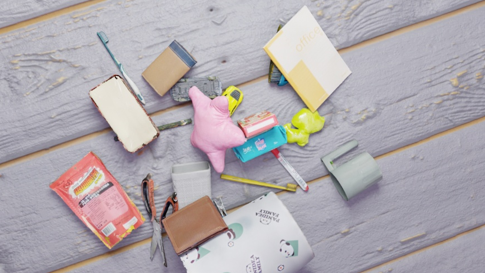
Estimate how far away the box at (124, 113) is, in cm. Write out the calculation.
Opposite edges: (102, 82), (145, 145)
Real size: about 17.2 cm
Apparent size = sqrt((145 - 102)^2 + (145 - 82)^2) = 76 px
Focal length: about 510 px
Depth = focal length * real size / apparent size = 510 * 17.2 / 76 = 115.4 cm
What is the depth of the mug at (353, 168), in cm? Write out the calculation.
Opposite edges: (339, 147), (364, 189)
Real size: about 12.1 cm
Apparent size = sqrt((364 - 339)^2 + (189 - 147)^2) = 49 px
Depth = focal length * real size / apparent size = 510 * 12.1 / 49 = 125.9 cm
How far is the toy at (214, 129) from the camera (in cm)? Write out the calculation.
Opposite edges: (188, 89), (224, 165)
Real size: about 18.7 cm
Apparent size = sqrt((224 - 188)^2 + (165 - 89)^2) = 84 px
Depth = focal length * real size / apparent size = 510 * 18.7 / 84 = 113.5 cm
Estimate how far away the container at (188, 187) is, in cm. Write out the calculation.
Opposite edges: (182, 163), (182, 208)
Real size: about 10.4 cm
Apparent size = 208 - 163 = 45 px
Depth = focal length * real size / apparent size = 510 * 10.4 / 45 = 117.9 cm
